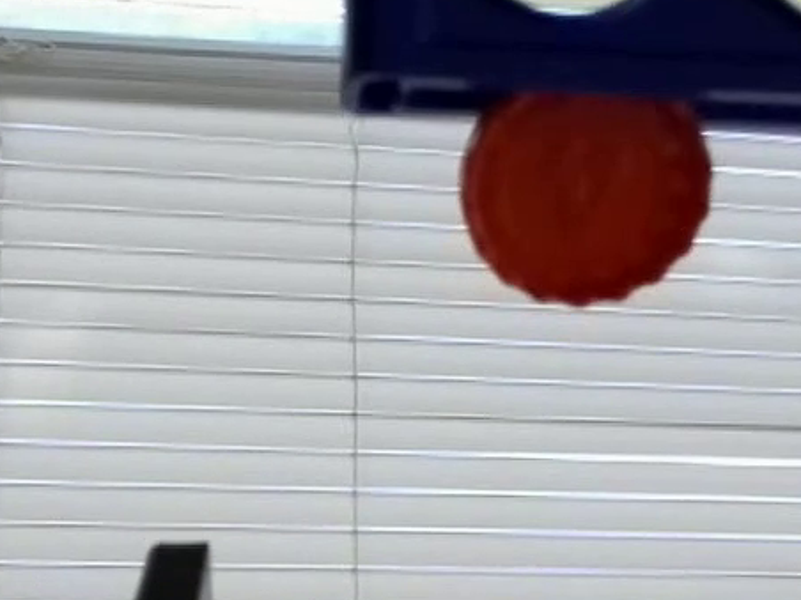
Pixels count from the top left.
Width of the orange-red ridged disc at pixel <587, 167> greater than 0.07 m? No
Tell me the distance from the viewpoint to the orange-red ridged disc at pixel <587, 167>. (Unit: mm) That's 161 mm.
